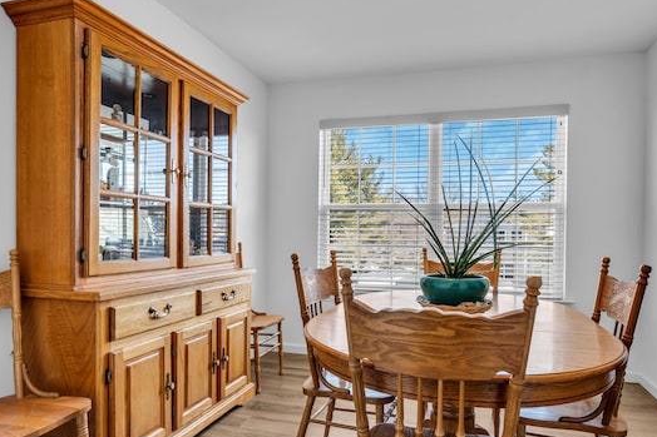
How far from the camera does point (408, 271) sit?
3.88m

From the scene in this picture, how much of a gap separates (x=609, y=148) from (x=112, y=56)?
11.2 ft

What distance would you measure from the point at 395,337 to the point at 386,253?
2.87 meters

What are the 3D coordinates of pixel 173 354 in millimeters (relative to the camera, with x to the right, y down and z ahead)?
(-763, 677, 2275)

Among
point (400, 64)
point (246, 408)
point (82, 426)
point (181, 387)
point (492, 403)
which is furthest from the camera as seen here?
point (400, 64)

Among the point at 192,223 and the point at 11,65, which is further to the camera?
the point at 192,223

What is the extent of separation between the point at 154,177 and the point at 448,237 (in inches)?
96.6

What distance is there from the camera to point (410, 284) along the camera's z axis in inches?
152

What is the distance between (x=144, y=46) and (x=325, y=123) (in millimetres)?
2108

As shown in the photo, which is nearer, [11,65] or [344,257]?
[11,65]

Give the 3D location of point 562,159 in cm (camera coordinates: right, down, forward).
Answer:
(188, -47, 354)

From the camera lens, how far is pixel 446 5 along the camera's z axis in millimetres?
2732

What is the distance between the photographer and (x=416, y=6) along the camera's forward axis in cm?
276

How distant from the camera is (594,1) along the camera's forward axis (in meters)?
2.63

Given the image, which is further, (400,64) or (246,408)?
(400,64)

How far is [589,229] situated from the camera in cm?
344

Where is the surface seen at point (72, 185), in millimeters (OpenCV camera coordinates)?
(-1023, -130, 1868)

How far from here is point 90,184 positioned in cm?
192

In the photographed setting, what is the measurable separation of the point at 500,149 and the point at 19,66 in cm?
319

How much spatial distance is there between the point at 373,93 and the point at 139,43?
2258mm

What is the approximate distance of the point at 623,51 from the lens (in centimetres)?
334

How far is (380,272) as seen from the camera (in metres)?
3.98

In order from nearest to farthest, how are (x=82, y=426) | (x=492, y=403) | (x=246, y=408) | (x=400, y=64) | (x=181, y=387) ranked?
(x=492, y=403) → (x=82, y=426) → (x=181, y=387) → (x=246, y=408) → (x=400, y=64)
